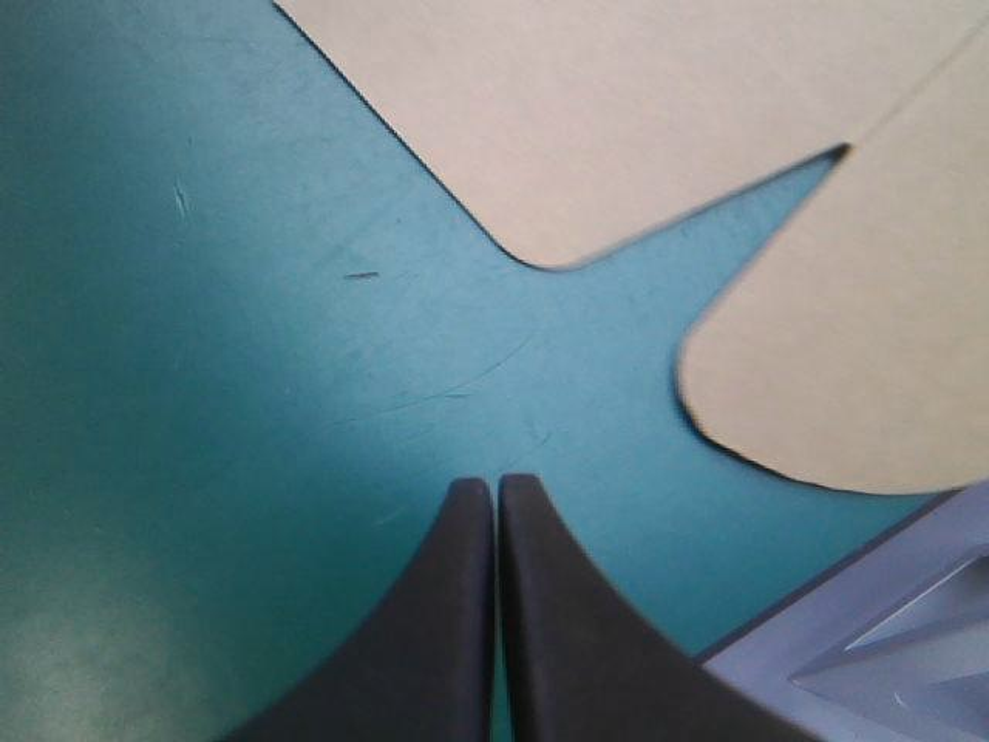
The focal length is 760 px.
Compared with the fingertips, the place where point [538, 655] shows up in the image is lower.
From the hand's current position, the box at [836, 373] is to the right.
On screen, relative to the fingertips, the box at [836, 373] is higher.
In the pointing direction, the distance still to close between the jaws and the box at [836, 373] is 9.2 cm.
